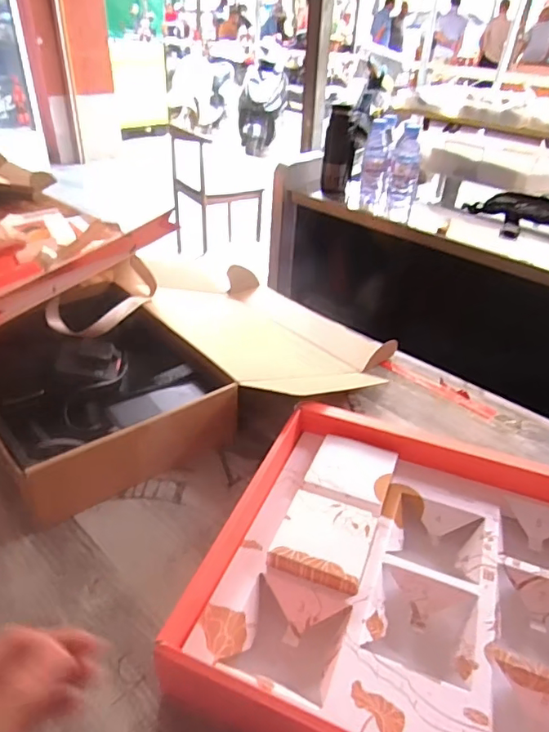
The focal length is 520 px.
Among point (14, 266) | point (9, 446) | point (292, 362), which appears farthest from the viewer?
point (14, 266)

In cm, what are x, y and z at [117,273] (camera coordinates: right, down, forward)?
(-25.8, -15.2, 84.9)

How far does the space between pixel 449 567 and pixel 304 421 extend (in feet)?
0.735

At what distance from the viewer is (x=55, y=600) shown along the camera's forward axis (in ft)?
1.597

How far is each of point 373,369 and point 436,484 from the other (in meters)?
0.294

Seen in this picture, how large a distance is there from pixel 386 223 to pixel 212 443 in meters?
0.859

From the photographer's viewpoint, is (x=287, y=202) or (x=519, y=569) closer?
(x=519, y=569)

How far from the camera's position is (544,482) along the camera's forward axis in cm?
55.9

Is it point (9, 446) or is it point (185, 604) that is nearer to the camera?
point (185, 604)

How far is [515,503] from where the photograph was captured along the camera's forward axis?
56.0 centimetres

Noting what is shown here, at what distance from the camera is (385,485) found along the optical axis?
0.557 m

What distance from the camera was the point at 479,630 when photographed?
433 millimetres

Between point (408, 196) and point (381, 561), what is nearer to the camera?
point (381, 561)

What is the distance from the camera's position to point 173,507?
58.5cm

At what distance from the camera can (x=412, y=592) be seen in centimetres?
47.6

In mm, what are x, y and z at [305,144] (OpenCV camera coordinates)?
(154, -1116, 2605)

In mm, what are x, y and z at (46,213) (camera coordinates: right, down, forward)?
(-552, -368, 1252)

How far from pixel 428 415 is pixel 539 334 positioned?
0.758 m

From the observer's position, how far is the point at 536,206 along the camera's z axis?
1211mm

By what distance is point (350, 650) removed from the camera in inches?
16.31

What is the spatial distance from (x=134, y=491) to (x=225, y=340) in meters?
0.330

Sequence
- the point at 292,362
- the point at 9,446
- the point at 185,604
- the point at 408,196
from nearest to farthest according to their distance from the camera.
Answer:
the point at 185,604 < the point at 9,446 < the point at 292,362 < the point at 408,196

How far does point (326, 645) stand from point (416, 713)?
0.086 meters
